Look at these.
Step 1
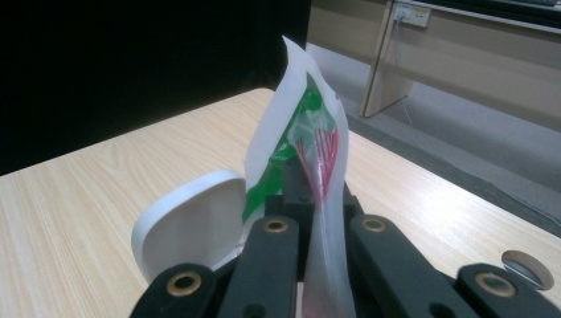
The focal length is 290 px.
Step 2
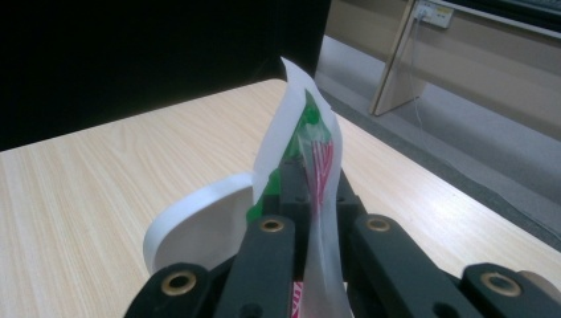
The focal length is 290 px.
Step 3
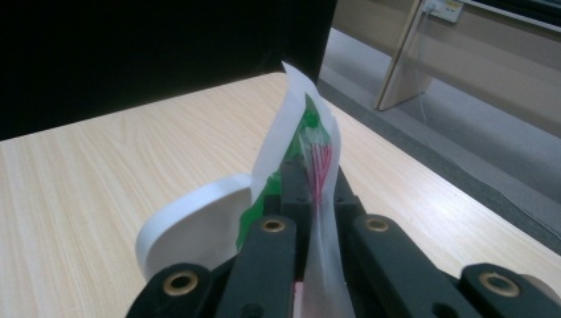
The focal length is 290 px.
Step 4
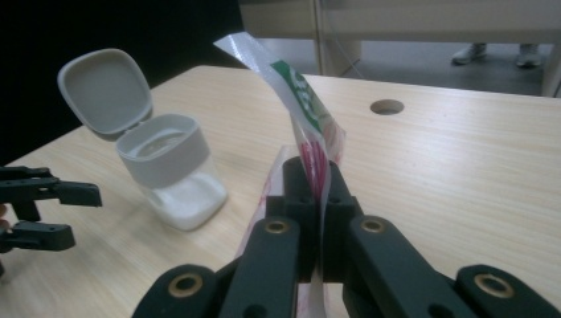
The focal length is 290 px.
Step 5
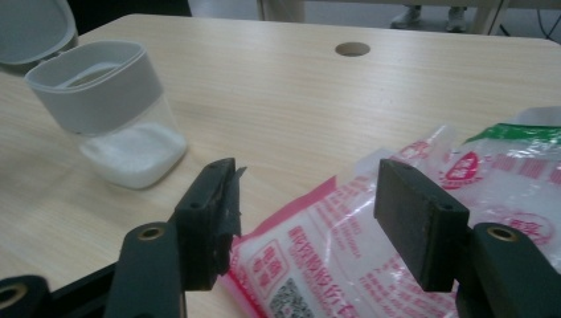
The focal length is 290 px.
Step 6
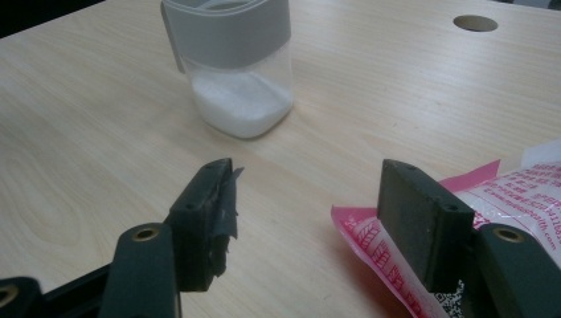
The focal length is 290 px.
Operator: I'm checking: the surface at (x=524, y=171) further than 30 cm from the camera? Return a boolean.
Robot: false
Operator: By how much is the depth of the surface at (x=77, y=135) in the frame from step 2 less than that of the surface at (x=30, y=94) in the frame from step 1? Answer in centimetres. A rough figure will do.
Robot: 18 cm
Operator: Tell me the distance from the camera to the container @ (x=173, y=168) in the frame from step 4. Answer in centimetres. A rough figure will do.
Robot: 27 cm
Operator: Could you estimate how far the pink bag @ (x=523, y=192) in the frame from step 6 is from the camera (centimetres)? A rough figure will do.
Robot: 13 cm
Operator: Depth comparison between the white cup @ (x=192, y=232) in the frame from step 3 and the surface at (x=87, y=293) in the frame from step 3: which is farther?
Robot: the surface at (x=87, y=293) in the frame from step 3
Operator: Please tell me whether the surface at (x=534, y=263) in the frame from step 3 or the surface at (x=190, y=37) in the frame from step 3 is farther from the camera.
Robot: the surface at (x=190, y=37) in the frame from step 3
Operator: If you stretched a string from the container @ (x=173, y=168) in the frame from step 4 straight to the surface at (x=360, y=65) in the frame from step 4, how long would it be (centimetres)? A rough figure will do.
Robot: 217 cm
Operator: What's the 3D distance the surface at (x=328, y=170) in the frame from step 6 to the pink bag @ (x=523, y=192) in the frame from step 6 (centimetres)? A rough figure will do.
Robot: 11 cm
